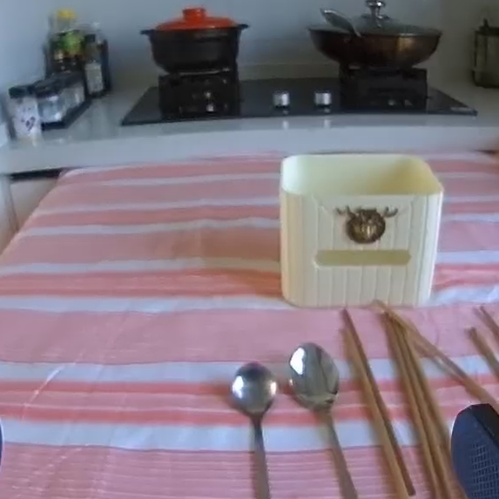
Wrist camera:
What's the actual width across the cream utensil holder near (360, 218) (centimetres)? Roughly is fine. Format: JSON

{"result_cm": 16}

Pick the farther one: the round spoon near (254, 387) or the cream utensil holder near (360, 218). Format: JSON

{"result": "cream utensil holder"}

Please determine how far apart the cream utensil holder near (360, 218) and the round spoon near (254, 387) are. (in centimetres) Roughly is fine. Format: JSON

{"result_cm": 19}

